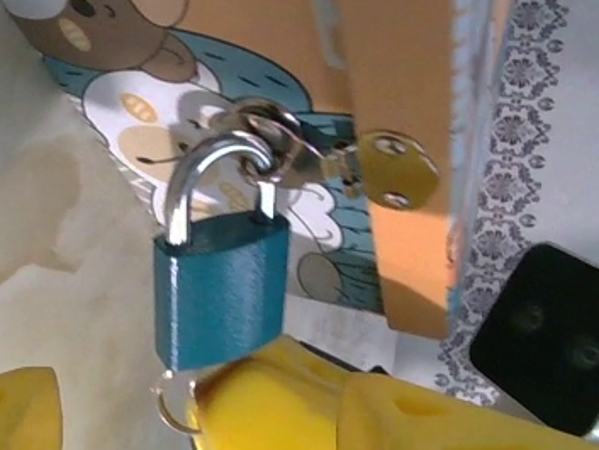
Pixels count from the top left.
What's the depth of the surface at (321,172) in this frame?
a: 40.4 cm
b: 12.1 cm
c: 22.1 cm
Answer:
b
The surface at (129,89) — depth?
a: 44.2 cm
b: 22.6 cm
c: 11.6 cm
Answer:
c
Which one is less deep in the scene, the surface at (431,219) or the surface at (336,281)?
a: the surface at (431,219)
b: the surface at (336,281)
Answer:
a
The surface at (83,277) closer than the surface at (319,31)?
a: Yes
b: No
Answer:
b
